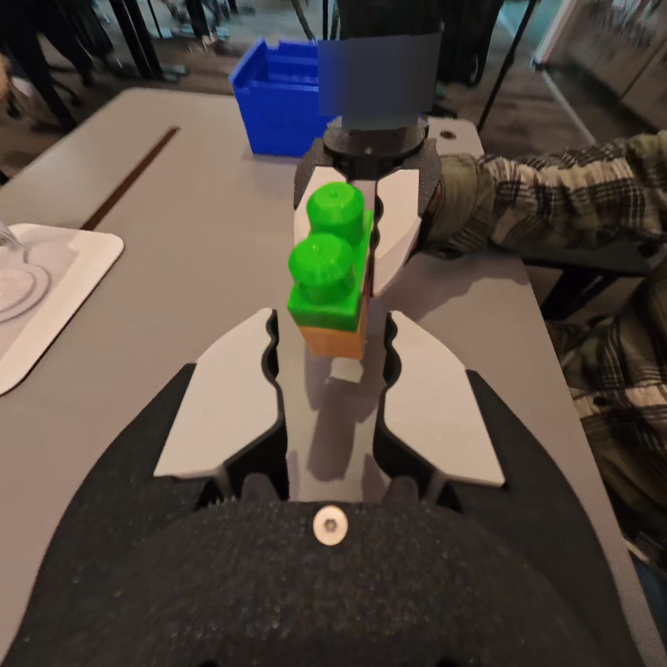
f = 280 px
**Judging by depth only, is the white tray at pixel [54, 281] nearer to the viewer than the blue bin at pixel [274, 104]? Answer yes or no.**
yes

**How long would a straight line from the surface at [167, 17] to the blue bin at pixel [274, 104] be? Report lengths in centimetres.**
482.4 cm

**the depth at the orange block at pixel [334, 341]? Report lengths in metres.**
0.148 m

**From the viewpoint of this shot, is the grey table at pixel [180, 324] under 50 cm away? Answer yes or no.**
yes

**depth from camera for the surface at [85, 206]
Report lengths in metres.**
0.400 m

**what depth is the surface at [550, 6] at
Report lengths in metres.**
3.244 m

